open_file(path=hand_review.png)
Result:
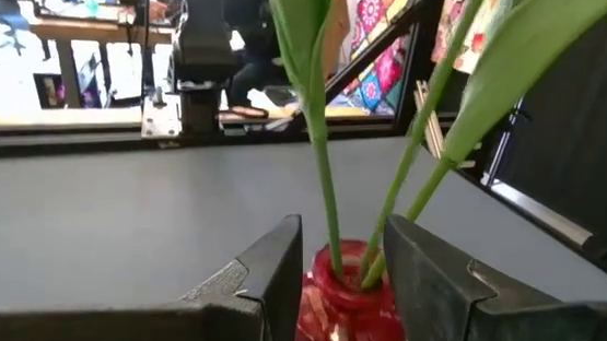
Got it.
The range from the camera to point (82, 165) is 45 cm.
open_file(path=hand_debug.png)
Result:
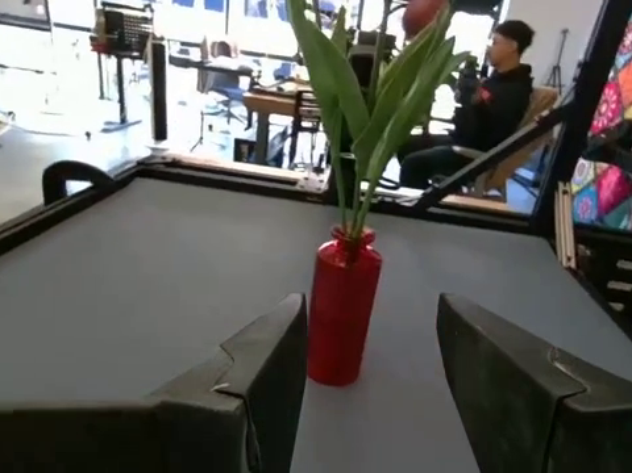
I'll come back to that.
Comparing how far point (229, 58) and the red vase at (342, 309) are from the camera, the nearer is the red vase at (342, 309).
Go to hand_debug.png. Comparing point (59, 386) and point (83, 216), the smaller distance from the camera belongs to point (59, 386).
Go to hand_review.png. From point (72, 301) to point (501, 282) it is 30 cm.
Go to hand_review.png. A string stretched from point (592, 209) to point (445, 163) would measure 239 cm.
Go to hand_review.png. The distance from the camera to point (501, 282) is 6 cm.
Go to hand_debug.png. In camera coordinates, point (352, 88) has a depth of 28 cm.
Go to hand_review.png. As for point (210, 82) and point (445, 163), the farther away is point (210, 82).
